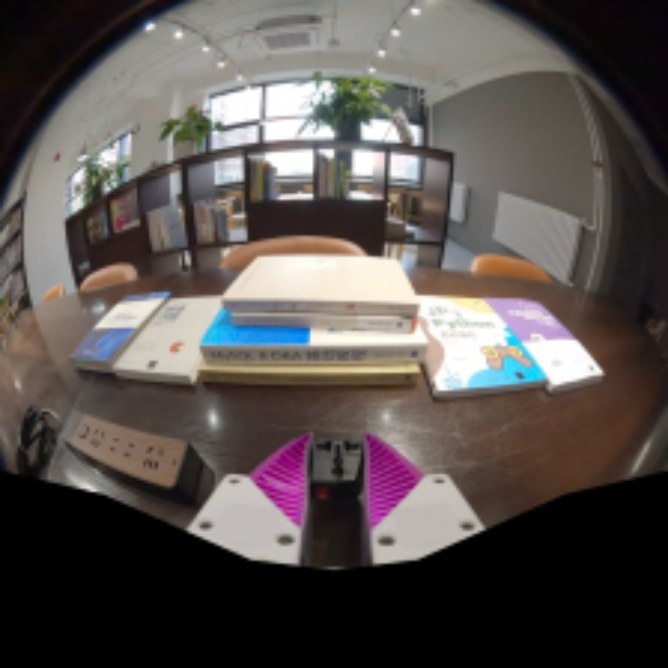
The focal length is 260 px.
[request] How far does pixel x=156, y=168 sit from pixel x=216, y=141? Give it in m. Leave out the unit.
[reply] 5.15
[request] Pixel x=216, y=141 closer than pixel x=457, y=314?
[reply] no
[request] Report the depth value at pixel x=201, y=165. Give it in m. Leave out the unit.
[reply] 1.28
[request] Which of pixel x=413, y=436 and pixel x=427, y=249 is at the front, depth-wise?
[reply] pixel x=413, y=436
